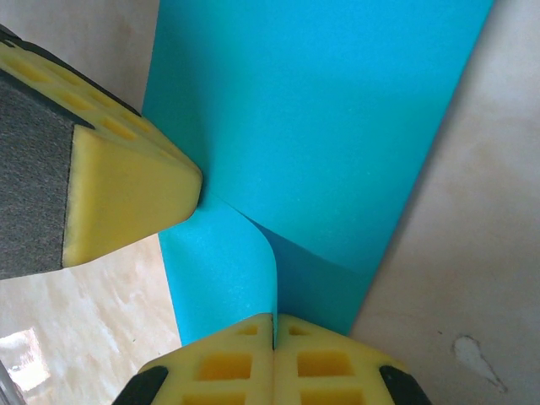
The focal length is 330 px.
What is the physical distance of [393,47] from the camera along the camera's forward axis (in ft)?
0.23

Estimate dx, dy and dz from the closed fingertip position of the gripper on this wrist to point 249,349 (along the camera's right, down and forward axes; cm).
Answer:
(-0.5, -0.5, -2.3)

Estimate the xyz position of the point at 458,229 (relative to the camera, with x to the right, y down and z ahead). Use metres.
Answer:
(0.038, 0.005, 0.067)

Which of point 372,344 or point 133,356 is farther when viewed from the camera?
point 133,356

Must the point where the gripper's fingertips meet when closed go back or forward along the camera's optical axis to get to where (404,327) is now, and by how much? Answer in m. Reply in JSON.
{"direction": "back", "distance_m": 0.019}

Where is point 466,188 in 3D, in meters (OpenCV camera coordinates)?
(0.039, -0.003, 0.065)

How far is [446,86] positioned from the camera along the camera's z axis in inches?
2.54

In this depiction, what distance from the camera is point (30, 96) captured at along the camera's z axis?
0.07 m

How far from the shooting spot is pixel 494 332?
0.07m

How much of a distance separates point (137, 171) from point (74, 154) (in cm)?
1.5

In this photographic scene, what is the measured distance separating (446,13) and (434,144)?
0.082ft

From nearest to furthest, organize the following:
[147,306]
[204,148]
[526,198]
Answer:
[526,198]
[204,148]
[147,306]

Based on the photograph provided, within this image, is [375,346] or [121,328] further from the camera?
[121,328]

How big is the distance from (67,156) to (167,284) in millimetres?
65

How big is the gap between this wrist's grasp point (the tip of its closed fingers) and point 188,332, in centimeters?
3.8

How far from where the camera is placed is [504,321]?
64 mm

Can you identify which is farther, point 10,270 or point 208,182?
point 208,182

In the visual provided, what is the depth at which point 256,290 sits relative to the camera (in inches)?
3.81

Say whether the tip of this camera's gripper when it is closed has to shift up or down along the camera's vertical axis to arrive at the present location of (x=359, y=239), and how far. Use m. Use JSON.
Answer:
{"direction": "up", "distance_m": 0.028}

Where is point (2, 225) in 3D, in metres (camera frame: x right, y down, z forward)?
(-0.059, 0.004, 0.073)

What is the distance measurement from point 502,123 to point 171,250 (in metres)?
0.10

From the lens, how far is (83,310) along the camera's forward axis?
161 mm

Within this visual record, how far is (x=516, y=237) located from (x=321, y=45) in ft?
0.19

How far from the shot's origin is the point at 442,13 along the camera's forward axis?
2.51 inches

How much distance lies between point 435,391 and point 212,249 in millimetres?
70

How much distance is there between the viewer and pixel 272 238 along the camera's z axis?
9.2cm

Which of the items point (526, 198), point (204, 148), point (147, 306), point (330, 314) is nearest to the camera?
point (526, 198)
